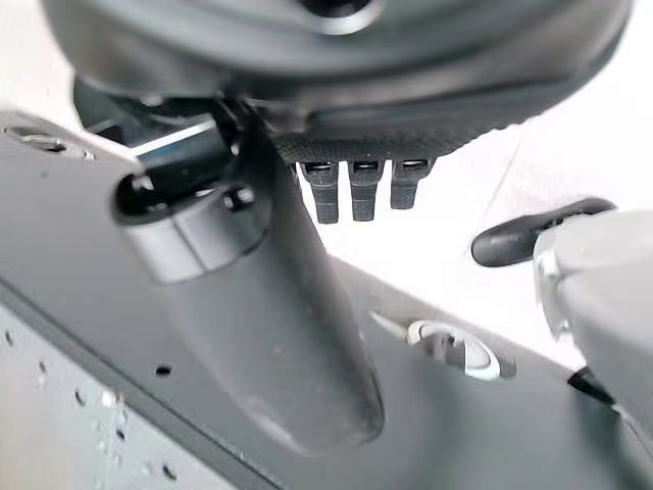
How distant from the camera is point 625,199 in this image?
427 mm

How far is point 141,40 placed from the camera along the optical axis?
44 millimetres

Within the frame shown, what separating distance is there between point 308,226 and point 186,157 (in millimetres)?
28

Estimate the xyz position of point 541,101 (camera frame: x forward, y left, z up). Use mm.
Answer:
(57, -40, 28)

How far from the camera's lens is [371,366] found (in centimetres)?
10.0

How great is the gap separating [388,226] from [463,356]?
0.819 feet

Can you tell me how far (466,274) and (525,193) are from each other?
0.153 m

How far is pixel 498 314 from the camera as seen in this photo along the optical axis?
517mm

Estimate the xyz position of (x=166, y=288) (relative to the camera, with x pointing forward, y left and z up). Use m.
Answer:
(0.060, 0.031, -0.007)

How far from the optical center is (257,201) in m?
0.056

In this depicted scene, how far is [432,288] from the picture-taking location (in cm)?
54.8

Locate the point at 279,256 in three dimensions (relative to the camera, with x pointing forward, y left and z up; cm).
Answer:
(6.1, 0.9, 0.0)

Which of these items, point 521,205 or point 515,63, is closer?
point 515,63

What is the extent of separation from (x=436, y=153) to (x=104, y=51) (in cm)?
7.3

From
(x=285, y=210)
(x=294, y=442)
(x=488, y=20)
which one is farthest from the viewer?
(x=294, y=442)

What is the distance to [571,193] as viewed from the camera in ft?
1.481

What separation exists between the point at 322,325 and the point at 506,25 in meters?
0.065

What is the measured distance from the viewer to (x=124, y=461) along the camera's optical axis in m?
0.234

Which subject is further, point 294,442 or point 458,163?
point 458,163

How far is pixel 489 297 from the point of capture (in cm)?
51.9

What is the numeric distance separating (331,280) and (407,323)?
1.712 ft

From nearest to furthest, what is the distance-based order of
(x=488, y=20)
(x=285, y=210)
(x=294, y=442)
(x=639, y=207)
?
(x=488, y=20)
(x=285, y=210)
(x=294, y=442)
(x=639, y=207)

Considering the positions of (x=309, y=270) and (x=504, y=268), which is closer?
(x=309, y=270)
